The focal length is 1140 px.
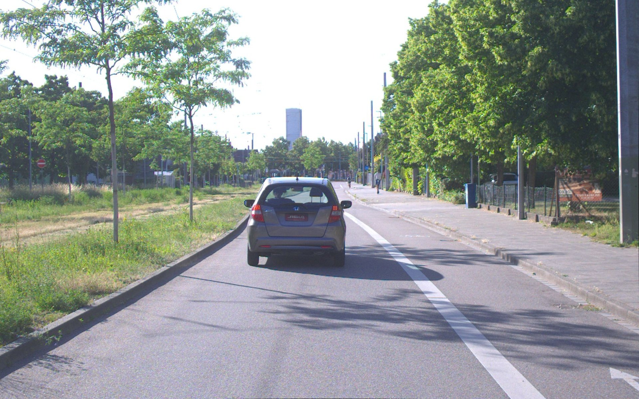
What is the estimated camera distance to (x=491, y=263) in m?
20.7

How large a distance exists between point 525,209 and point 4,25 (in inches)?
888

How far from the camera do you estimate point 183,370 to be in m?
9.24

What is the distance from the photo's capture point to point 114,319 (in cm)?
1231

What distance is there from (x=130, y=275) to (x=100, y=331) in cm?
457

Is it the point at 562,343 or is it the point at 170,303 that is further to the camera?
the point at 170,303

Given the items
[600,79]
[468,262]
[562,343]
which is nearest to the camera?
[562,343]

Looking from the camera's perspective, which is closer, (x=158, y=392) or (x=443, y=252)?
(x=158, y=392)

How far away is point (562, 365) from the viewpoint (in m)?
9.79

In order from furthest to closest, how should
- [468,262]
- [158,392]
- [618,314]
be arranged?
[468,262] > [618,314] > [158,392]

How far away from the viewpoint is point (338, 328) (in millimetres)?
11865

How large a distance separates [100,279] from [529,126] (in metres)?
18.4

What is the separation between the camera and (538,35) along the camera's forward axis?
28.8 metres

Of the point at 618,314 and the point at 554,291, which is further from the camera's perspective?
the point at 554,291

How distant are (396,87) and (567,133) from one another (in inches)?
1675

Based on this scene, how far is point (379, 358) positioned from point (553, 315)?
407cm

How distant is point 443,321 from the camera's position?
12543mm

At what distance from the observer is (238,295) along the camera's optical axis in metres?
14.9

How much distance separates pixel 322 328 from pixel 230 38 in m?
17.1

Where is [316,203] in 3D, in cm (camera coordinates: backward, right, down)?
(-1835, -2, 14)

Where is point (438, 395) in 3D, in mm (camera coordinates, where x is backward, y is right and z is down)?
(-8376, 887, 1463)

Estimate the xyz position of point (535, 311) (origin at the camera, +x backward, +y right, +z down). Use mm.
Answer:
(-13761, 2636, 1395)

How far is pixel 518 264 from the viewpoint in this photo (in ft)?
68.0
